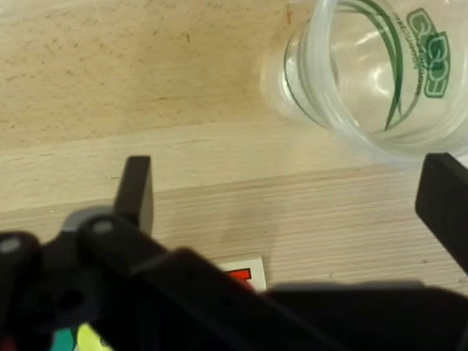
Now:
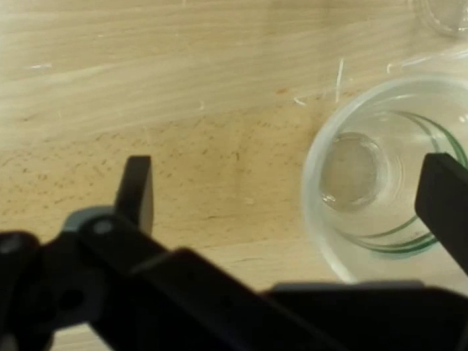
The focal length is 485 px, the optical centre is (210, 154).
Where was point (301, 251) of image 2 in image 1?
[247, 133]
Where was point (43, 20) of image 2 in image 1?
out of view
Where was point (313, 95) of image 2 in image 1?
out of view
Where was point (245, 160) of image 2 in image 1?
[195, 42]
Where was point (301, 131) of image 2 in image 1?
[251, 14]
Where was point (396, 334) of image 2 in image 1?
on the gripper
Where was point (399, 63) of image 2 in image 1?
out of view
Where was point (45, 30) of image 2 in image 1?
out of view
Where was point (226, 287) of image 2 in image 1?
on the gripper
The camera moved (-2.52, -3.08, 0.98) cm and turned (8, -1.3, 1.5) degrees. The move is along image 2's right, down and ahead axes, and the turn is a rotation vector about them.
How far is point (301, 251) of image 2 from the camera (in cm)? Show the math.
Match in image 1: (247, 133)
Lens distortion: small
Corrected for the turn = (247, 133) rotated by (-8, 1.3, -1.5) degrees = (259, 200)
Disparity in y = 200 - 251 = -51 px
Pixels from centre = 200 - 154 = 46 px
Depth = (focal length · move down - pixels from centre · move ahead) / disparity = (485 · (-3.08) - 46 · 0.98) / (-51) = (-1493.8 - 45.08) / (-51) = -1538.88 / (-51) = 30.2 cm
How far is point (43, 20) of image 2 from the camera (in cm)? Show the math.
Match in image 1: out of view, so can't triangulate
Depth ≈ 30.6 cm
